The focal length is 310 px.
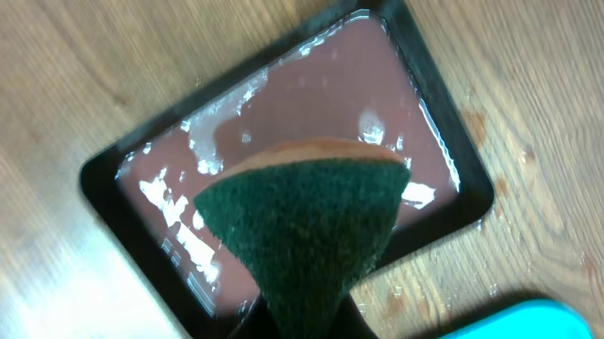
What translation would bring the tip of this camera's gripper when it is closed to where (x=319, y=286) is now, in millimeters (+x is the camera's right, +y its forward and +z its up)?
(5, -25, 7)

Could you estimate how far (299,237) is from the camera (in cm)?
7.1

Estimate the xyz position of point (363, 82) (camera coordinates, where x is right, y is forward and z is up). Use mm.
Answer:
(47, 239, 69)

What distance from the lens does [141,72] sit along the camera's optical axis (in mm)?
247

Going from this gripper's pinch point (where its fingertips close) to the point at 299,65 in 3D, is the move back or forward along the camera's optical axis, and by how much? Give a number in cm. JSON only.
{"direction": "forward", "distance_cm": 14.3}

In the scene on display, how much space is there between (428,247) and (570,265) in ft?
0.495

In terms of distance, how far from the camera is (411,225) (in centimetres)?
26.0

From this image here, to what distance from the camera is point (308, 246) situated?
0.071 meters

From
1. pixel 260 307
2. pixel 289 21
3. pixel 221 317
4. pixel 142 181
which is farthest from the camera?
pixel 221 317

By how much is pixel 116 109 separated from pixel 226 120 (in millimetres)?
94

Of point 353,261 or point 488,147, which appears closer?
point 353,261

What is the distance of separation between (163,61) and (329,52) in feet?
0.436

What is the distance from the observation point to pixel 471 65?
0.783ft

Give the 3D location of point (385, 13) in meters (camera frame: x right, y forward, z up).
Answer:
(0.061, 0.226, 0.117)

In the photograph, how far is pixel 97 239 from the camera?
276mm

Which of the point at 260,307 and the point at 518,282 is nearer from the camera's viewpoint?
the point at 260,307

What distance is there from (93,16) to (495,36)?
314mm

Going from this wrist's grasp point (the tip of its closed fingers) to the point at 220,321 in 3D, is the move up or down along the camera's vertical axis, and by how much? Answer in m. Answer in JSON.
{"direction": "down", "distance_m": 0.105}

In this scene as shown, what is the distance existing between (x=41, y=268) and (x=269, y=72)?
0.921 ft

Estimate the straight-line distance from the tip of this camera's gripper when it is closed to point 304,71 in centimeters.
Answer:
18.2

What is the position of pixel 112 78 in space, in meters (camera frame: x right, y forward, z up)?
(-0.156, 0.248, 0.076)

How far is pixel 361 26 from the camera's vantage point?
0.231m

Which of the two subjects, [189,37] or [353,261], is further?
[189,37]

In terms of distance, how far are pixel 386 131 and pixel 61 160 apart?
0.278m

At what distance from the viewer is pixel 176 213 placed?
0.266 m

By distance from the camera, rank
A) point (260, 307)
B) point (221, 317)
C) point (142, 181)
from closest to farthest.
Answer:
1. point (260, 307)
2. point (142, 181)
3. point (221, 317)

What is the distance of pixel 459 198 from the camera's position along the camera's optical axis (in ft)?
0.825
